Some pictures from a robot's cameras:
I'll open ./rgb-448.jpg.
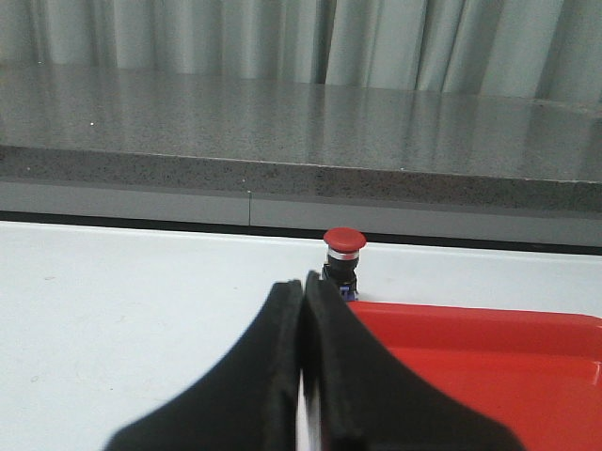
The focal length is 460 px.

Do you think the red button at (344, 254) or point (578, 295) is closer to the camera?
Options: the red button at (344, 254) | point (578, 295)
the red button at (344, 254)

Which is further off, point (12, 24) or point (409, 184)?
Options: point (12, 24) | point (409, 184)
point (12, 24)

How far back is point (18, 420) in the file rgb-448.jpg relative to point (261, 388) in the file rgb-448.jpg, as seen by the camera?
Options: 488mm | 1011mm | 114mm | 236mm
236mm

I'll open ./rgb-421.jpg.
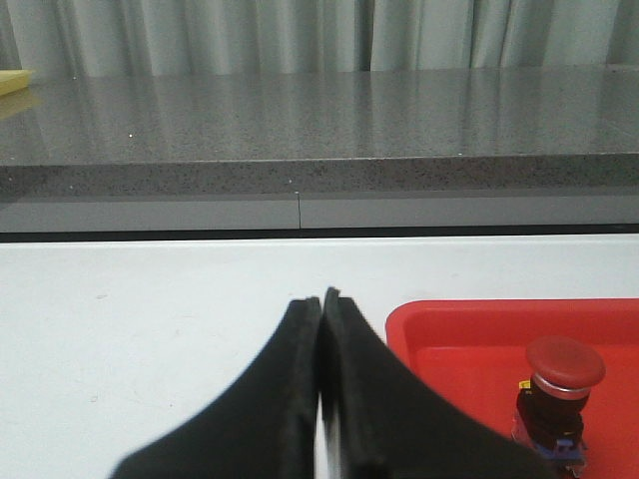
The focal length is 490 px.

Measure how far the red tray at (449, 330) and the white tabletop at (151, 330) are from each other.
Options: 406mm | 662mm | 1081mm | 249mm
249mm

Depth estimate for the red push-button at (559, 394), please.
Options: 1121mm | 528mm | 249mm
249mm

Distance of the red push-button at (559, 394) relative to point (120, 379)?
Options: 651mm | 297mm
297mm

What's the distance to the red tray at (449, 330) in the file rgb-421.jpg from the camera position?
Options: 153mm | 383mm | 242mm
383mm

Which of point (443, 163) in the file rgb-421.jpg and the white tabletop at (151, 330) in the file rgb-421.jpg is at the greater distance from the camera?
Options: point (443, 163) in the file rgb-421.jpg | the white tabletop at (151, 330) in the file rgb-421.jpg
point (443, 163) in the file rgb-421.jpg

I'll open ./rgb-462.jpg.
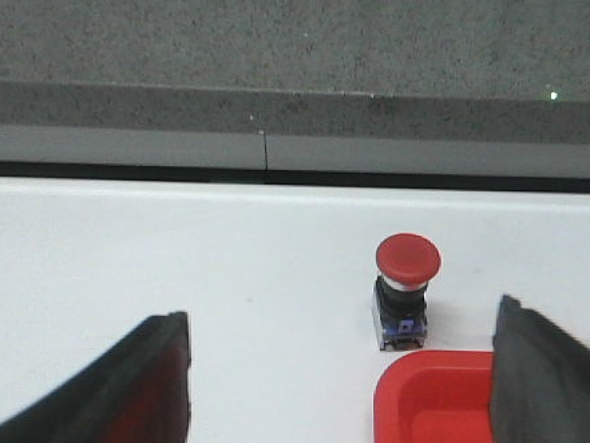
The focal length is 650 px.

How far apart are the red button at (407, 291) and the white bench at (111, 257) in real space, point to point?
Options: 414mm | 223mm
223mm

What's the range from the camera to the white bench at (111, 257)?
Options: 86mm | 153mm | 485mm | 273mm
485mm

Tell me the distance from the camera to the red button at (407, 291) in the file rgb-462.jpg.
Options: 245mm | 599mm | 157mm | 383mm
383mm

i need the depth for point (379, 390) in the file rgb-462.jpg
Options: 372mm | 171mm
372mm

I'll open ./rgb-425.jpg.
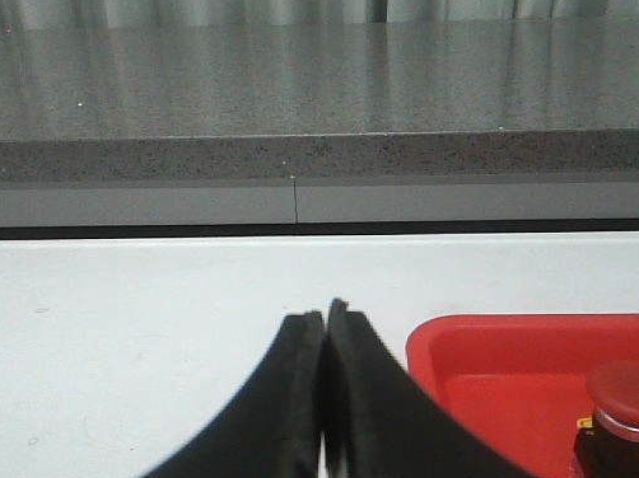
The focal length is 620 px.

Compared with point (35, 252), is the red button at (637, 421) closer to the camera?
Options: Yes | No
Yes

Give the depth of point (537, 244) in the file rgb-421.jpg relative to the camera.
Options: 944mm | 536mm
536mm

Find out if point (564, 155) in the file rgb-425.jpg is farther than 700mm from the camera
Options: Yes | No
No

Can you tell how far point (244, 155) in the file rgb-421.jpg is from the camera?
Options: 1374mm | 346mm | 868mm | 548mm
548mm

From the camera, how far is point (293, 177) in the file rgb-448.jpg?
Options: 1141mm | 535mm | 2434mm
535mm

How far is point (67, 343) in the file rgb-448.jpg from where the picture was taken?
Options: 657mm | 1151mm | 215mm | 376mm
376mm

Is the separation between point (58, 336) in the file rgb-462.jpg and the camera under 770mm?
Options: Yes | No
Yes

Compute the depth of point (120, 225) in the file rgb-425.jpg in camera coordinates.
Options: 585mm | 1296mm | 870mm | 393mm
585mm

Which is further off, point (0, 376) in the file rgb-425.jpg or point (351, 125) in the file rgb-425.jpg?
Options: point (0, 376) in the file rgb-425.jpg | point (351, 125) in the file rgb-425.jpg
point (351, 125) in the file rgb-425.jpg

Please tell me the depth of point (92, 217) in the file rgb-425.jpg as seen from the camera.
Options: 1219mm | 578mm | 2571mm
578mm

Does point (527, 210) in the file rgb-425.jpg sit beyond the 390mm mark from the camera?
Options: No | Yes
Yes

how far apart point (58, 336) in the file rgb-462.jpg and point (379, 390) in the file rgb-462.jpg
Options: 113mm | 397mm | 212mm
212mm

